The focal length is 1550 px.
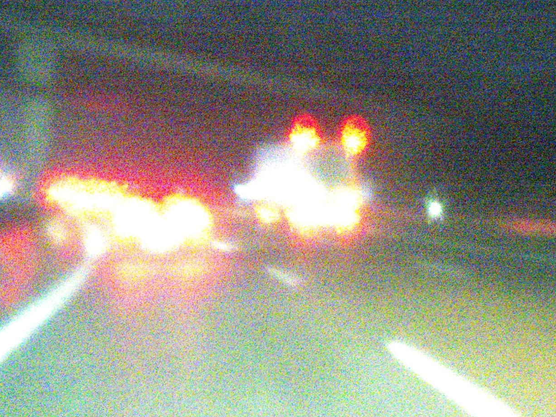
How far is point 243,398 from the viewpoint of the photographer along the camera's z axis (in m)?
12.1

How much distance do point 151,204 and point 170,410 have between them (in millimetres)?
24313

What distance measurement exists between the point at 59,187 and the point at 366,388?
44291 millimetres

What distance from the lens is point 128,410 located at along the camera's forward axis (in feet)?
35.4

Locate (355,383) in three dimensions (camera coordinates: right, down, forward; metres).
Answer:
(0.65, 1.46, 13.03)

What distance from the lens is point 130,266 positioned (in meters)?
35.3

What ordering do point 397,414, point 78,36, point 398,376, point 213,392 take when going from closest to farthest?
point 397,414
point 213,392
point 398,376
point 78,36

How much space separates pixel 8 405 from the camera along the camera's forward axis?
38.4 ft

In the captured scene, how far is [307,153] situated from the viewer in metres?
67.1

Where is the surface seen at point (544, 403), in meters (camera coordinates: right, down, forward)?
(2.11, 1.54, 12.35)

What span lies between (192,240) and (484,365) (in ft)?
68.9

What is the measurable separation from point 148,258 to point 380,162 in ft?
108

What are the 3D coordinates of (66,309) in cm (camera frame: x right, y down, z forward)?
(-303, 144, 2210)

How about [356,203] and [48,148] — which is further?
[356,203]

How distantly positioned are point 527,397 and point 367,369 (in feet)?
6.92

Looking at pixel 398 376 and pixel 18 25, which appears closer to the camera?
pixel 398 376

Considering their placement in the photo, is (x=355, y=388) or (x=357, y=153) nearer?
(x=355, y=388)

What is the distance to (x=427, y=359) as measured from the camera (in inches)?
590

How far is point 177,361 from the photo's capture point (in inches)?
592

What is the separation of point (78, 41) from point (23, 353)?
137ft

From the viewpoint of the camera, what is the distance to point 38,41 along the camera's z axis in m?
54.8

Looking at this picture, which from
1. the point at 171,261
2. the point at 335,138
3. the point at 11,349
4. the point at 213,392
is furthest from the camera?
the point at 335,138

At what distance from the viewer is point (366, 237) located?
67305 mm
